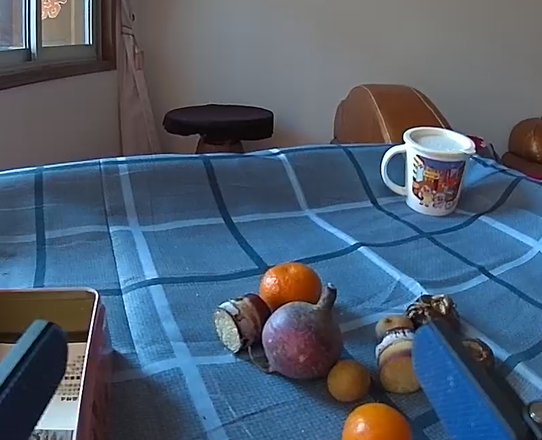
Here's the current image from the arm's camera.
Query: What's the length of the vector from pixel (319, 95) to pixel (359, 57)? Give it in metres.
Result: 0.35 meters.
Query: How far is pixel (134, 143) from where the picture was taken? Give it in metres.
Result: 2.41 meters.
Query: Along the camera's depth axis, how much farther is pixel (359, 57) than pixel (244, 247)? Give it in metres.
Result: 1.98 meters.
